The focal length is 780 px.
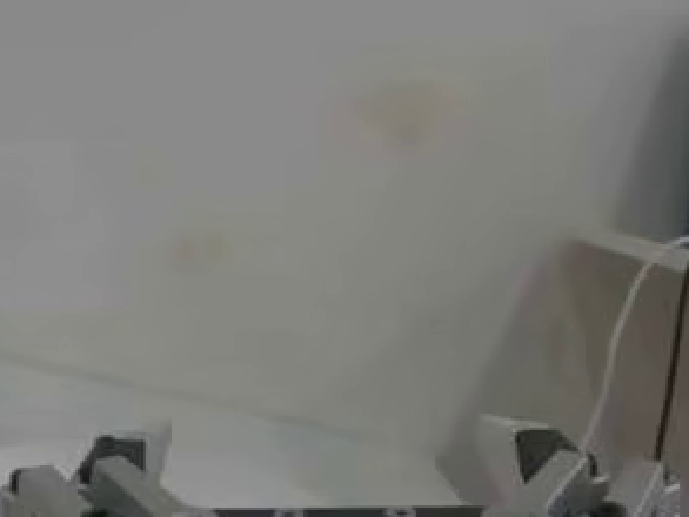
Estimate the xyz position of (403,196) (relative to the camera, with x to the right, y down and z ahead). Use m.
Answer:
(0.054, -0.059, 0.745)

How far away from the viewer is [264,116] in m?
0.707

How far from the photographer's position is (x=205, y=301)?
2.381 ft

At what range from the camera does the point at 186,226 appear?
0.711 meters

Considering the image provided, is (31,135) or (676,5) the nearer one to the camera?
(31,135)

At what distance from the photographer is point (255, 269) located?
0.730m

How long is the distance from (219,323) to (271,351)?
57 millimetres

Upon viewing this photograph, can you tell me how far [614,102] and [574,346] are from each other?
245 millimetres

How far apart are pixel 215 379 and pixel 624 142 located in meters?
0.460

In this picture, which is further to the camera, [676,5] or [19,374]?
[676,5]

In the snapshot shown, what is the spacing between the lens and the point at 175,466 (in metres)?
0.581

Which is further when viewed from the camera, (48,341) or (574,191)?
(574,191)

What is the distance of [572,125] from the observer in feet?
2.513

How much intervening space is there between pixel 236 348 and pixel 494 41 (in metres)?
0.378

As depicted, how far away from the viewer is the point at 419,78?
0.729 metres

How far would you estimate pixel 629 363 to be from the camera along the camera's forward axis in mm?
781

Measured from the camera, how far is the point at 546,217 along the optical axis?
0.776 m

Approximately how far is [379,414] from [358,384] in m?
0.039

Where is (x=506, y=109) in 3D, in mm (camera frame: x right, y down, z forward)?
(152, -142, 750)

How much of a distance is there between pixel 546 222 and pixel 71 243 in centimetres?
45.3

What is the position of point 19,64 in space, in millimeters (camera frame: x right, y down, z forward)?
(-283, -168, 657)
